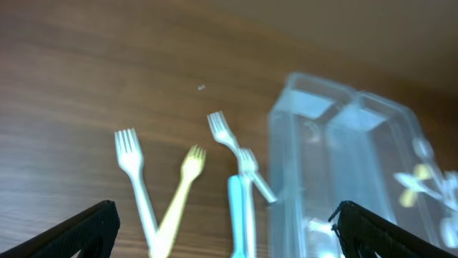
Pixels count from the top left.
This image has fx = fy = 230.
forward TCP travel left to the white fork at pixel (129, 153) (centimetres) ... 19.7
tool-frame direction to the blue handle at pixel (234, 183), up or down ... down
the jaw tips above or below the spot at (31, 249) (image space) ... above
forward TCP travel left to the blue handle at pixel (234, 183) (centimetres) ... 20.3
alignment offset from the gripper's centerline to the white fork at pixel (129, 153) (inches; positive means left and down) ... (5.3, 3.8)
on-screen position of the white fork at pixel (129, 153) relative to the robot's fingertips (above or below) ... above
